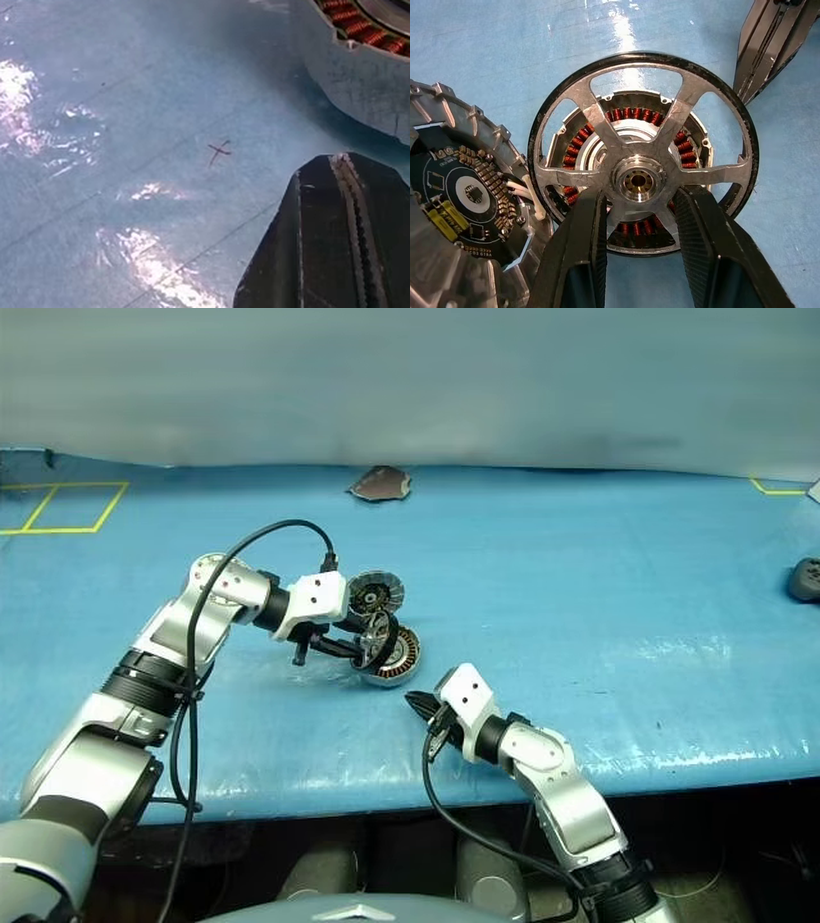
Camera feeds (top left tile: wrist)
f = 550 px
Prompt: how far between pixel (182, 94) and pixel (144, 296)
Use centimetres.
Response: 7 cm

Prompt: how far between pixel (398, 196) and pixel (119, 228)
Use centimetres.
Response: 8 cm

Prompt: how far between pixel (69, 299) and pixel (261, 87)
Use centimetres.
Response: 8 cm

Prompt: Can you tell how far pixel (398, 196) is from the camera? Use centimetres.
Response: 8 cm

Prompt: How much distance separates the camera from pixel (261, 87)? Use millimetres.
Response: 166 mm

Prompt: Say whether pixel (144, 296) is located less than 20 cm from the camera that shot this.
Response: Yep

